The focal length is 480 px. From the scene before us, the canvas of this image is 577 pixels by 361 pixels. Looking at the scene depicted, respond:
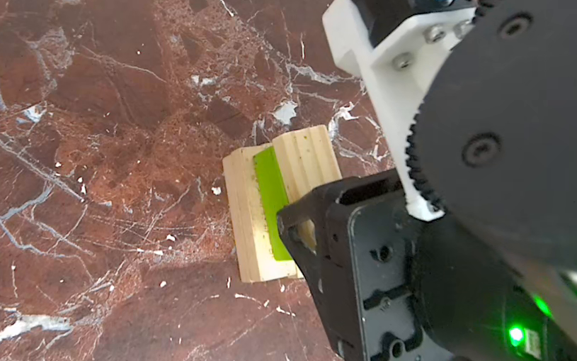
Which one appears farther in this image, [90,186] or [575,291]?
[90,186]

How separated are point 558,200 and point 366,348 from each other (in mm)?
116

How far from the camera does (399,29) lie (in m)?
0.173

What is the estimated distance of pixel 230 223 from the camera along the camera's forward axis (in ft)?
1.040

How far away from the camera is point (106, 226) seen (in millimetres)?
277

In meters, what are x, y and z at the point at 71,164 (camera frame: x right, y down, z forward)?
(-0.132, -0.009, 0.272)

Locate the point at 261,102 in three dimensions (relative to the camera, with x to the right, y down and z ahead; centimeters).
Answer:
(-2.1, -5.4, 34.3)

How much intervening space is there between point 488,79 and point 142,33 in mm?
264

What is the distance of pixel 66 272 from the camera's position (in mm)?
263

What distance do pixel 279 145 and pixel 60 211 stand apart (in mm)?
133

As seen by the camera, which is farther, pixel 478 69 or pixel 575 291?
pixel 478 69

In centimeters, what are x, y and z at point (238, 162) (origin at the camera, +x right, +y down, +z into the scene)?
(-3.3, -1.2, 30.1)

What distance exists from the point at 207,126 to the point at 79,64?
93 millimetres

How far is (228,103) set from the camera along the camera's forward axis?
330 mm

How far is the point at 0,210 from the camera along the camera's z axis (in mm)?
249

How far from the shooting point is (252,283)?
0.318 m

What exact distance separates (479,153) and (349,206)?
0.285 ft

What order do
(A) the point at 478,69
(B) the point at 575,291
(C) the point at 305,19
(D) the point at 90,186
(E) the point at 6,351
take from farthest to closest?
(C) the point at 305,19 > (D) the point at 90,186 > (E) the point at 6,351 > (A) the point at 478,69 > (B) the point at 575,291

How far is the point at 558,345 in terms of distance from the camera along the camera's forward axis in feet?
0.476

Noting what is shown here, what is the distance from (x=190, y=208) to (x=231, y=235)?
3.2 cm

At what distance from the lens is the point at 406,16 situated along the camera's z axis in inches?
6.75

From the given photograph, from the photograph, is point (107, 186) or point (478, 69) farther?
point (107, 186)

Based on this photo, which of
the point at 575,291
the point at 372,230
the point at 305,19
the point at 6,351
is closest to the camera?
the point at 575,291
